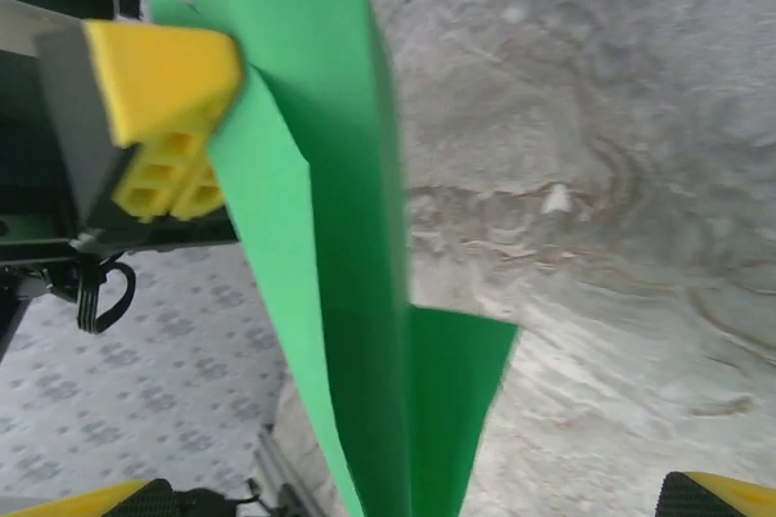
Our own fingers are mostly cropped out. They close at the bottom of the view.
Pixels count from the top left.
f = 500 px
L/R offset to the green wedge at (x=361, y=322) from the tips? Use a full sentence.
The horizontal offset in the image from the tool tip to the green wedge at (x=361, y=322) is 14mm left.
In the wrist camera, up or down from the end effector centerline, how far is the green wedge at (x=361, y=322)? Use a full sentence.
In the end effector frame, the vertical misalignment between the approach axis and the green wedge at (x=361, y=322) is 15mm up.
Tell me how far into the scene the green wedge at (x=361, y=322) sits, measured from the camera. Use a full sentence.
The picture puts the green wedge at (x=361, y=322) at a depth of 127mm.
